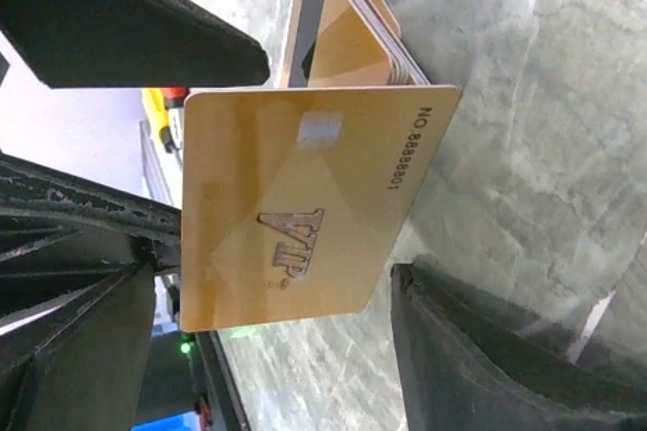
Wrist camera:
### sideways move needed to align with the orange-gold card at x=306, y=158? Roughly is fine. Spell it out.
Eight millimetres right.

